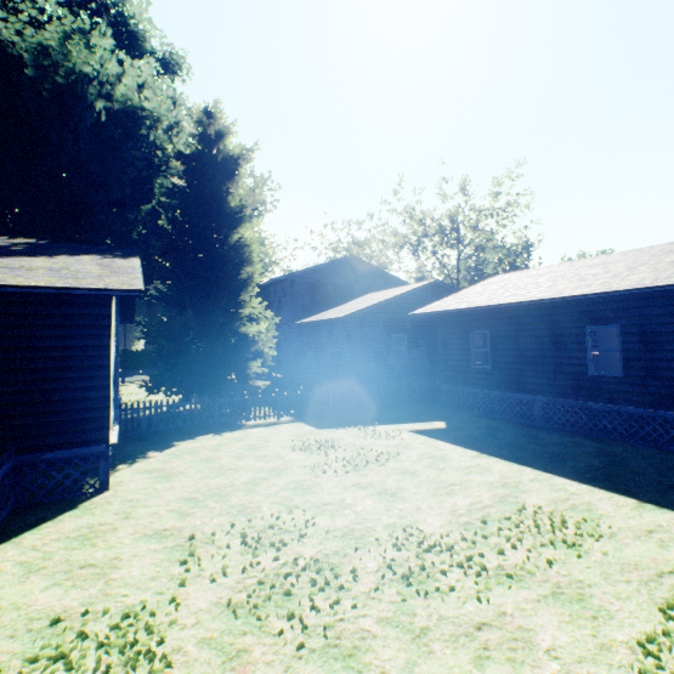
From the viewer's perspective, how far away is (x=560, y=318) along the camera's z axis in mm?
13104

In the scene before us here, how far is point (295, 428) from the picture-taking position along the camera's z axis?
15.2 metres

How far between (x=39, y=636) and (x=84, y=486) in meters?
5.56

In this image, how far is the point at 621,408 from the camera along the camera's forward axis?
1142 cm

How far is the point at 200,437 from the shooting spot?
14.2 m

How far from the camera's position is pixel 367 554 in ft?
20.1

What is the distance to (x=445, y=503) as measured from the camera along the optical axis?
782cm

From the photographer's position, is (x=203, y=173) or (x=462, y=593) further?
(x=203, y=173)

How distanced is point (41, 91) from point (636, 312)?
88.7ft

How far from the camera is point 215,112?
19.1 meters

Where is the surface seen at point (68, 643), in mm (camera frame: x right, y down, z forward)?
(-2969, 3390, 4675)

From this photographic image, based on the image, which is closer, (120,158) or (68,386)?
(68,386)

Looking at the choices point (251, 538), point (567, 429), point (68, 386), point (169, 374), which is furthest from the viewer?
point (169, 374)

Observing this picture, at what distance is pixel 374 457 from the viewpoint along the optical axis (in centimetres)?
1107

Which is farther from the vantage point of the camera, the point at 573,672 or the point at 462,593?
the point at 462,593

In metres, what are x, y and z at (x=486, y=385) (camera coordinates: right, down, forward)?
(6.28, 2.02, 16.10)

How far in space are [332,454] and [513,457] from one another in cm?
502

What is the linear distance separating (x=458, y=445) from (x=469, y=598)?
7.25 meters

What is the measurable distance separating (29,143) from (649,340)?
26661mm

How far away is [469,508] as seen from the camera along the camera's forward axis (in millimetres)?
7551

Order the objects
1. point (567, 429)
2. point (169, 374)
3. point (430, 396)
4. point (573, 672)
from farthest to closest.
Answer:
1. point (430, 396)
2. point (169, 374)
3. point (567, 429)
4. point (573, 672)

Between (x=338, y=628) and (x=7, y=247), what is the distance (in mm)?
12507

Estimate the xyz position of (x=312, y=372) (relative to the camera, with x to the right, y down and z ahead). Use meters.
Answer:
(-1.54, 2.27, 25.79)
